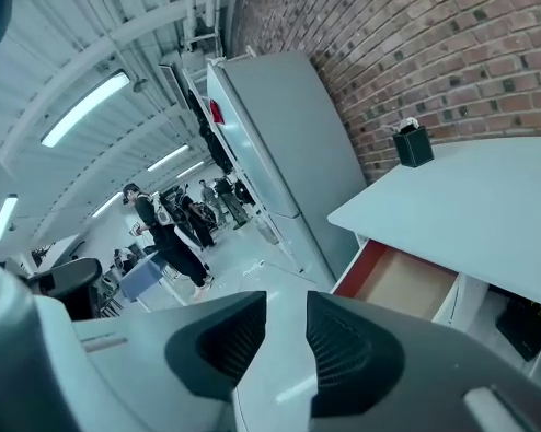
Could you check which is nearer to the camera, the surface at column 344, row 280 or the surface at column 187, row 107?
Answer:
The surface at column 344, row 280.
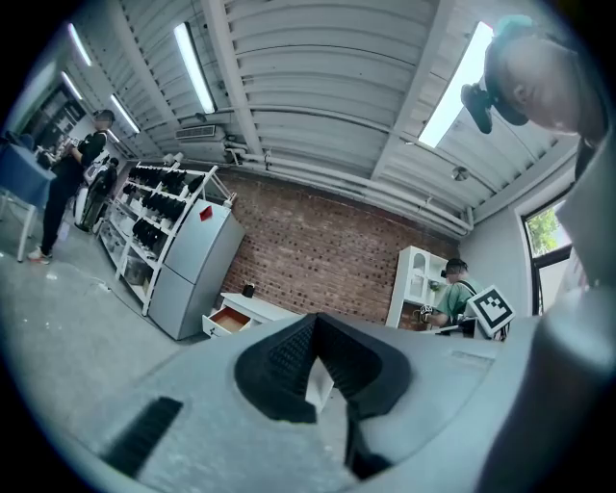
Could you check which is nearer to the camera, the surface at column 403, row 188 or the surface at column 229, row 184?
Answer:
The surface at column 403, row 188.
